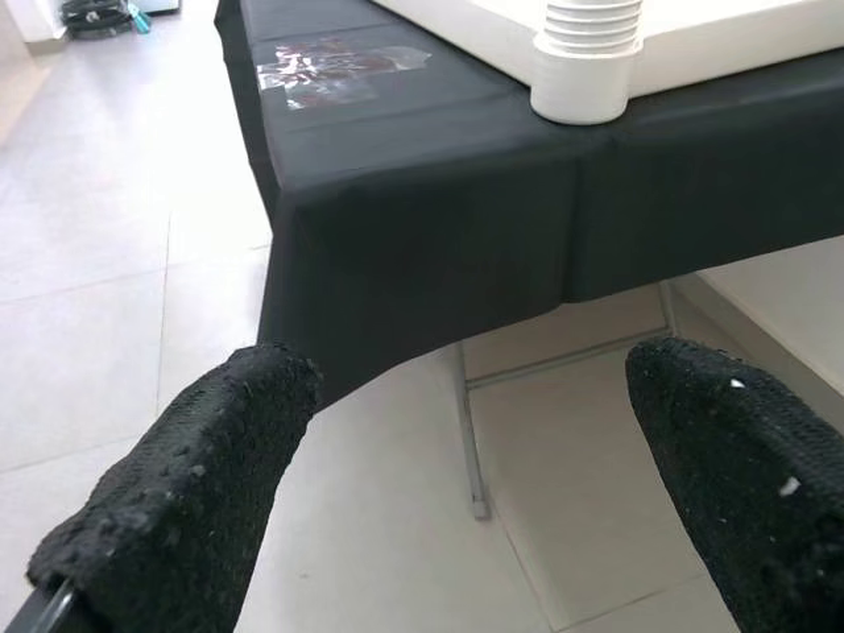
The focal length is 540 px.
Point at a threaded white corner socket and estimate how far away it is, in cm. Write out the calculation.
Pixel: (586, 60)
Opposite edges: (534, 62), (633, 62)
Span in pixels = 633 - 534 = 99 px
Physical span ≈ 5.1 cm
Distance = focal length · physical span / span in pixels = 540 · 5.1 / 99 = 27.8 cm
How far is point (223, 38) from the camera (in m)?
0.93
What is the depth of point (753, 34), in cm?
30.7
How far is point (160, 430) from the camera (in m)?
0.07
